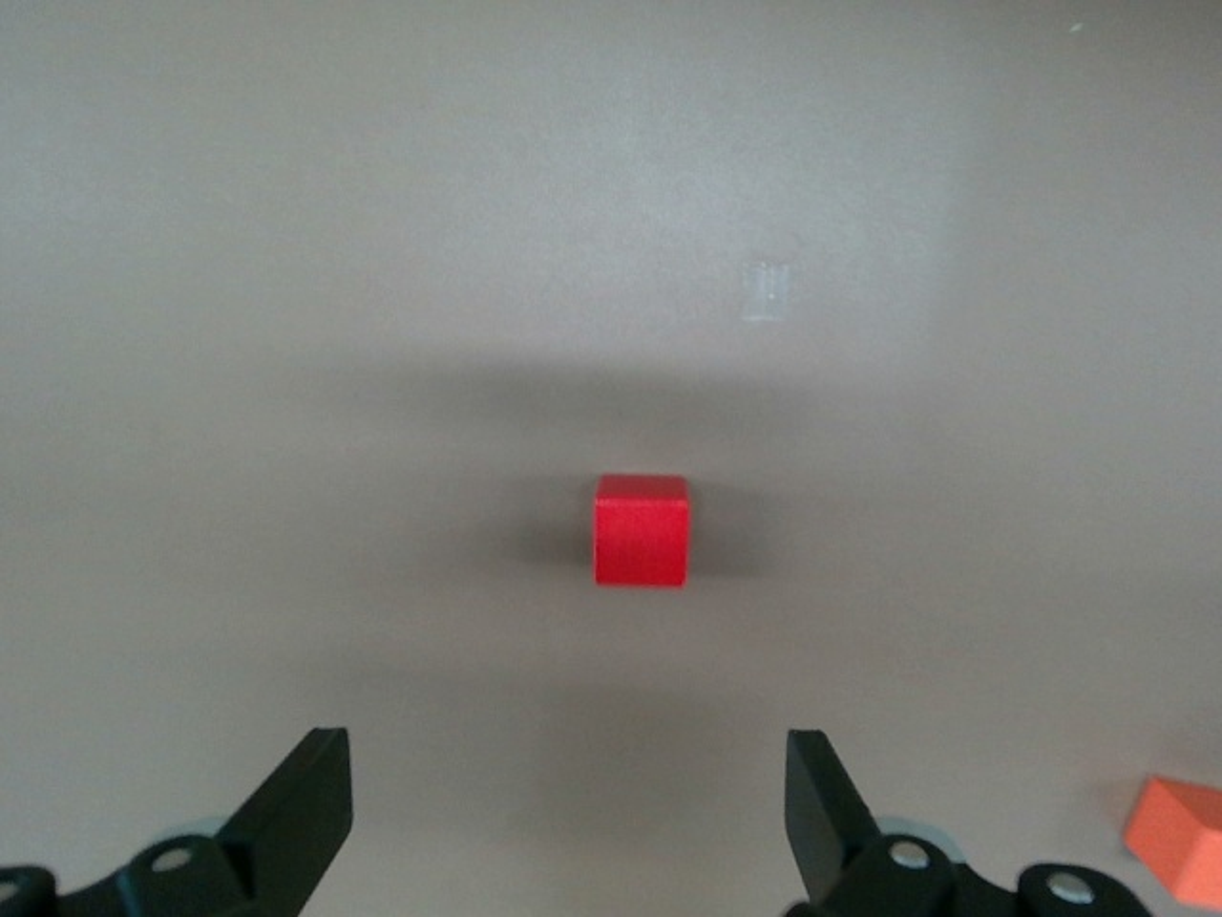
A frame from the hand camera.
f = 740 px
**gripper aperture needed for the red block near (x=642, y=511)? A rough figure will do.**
2 inches.

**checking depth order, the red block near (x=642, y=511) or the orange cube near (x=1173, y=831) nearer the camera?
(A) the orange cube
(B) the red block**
B

